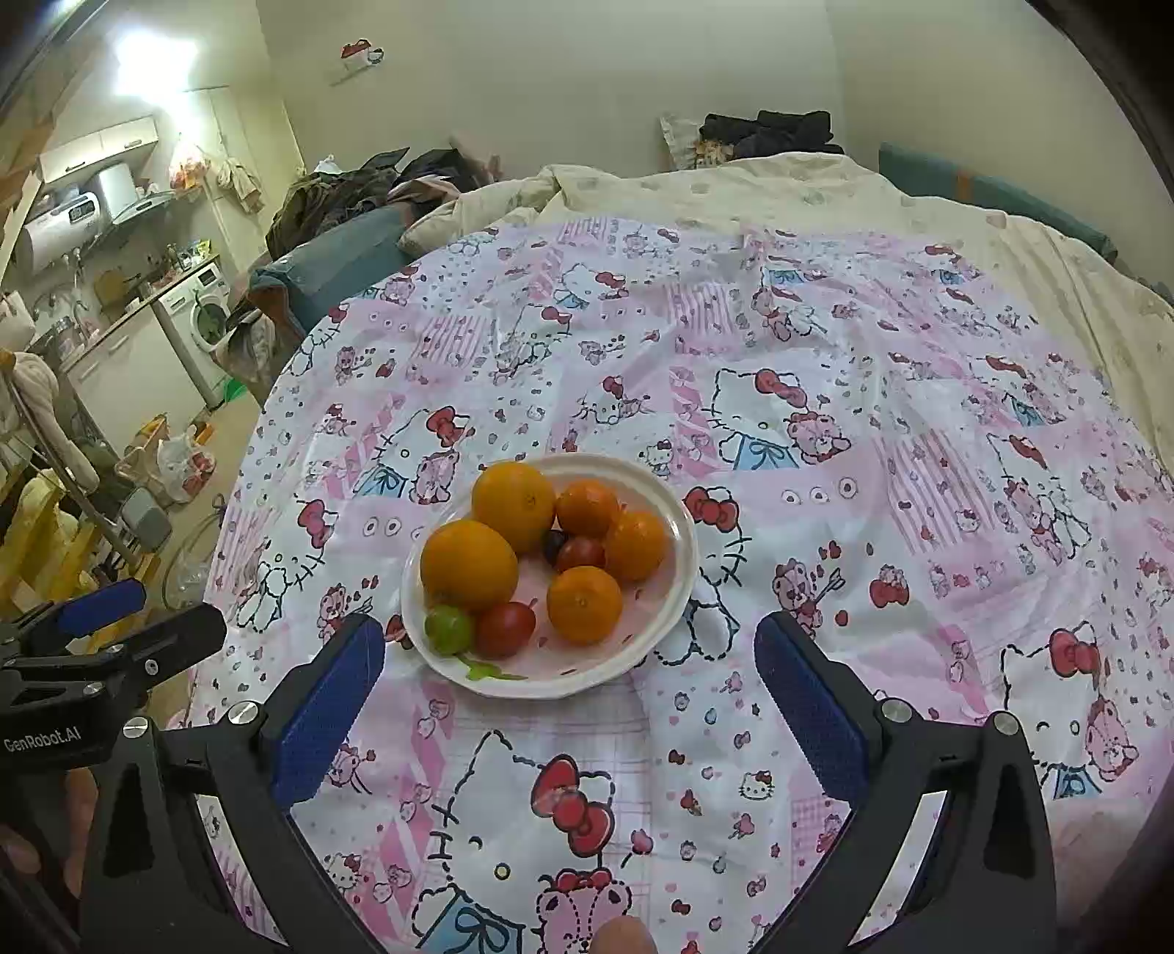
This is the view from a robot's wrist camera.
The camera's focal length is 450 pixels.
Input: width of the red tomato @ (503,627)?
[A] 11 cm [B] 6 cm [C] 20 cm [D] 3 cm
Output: D
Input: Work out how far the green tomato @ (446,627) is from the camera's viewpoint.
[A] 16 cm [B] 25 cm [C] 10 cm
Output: B
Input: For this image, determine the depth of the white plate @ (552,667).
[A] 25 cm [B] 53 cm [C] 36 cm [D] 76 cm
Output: A
